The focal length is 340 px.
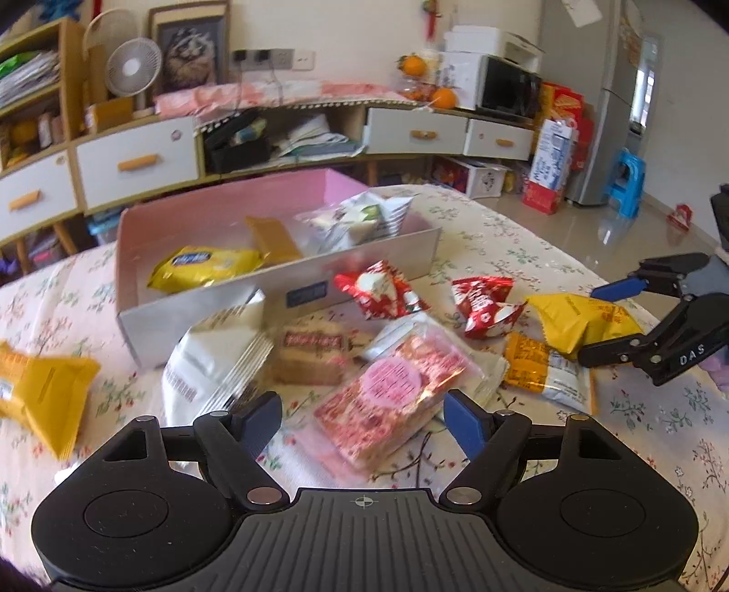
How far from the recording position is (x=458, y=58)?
3.606 ft

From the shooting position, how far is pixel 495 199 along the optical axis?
1491mm

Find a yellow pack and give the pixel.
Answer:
[40, 392]

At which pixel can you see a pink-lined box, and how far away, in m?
[137,236], 0.292 m

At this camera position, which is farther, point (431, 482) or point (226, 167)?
point (226, 167)

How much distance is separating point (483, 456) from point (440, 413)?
0.108 m

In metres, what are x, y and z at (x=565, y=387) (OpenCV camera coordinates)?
(0.128, 0.047, 0.188)

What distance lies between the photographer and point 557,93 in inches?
48.73

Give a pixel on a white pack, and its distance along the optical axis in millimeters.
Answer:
(213, 359), 144 millimeters

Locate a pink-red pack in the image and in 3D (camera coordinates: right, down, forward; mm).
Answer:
(397, 392), at (14, 35, 153)

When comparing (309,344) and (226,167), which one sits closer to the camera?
(309,344)

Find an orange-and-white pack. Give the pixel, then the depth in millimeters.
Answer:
(542,370), 201 millimeters

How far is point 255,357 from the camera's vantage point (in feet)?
0.505

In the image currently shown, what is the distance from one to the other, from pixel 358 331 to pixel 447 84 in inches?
56.63

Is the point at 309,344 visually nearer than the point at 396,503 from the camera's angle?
No

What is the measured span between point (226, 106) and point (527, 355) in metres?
0.965

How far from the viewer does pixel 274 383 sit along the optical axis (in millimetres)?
190

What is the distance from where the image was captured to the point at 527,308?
0.900 ft

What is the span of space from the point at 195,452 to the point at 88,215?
1.123 meters

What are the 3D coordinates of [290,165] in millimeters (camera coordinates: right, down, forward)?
(-234, -462, 959)

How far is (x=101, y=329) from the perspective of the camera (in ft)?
0.698

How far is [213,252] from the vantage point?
0.822ft
